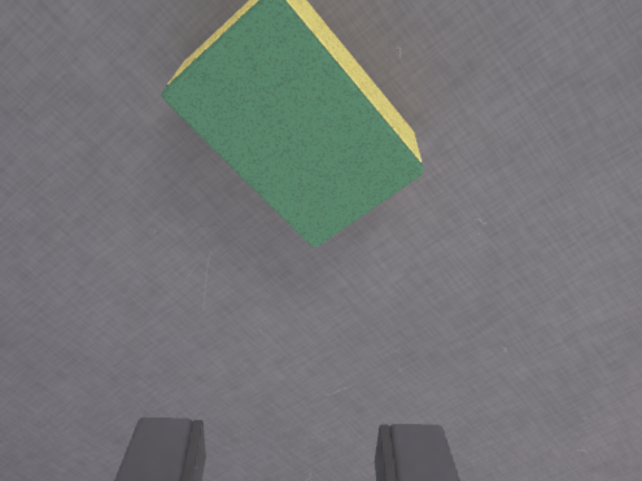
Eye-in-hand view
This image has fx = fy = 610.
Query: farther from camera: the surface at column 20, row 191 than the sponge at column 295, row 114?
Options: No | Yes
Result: Yes
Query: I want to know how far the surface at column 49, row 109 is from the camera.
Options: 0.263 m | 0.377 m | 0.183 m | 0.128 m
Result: 0.263 m
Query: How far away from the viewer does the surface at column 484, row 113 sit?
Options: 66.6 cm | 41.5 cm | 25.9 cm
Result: 25.9 cm
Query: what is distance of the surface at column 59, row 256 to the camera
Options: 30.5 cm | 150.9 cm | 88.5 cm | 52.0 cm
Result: 30.5 cm
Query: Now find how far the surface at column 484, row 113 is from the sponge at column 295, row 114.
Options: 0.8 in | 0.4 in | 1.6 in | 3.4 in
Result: 3.4 in
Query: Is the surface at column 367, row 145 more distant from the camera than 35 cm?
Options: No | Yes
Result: No
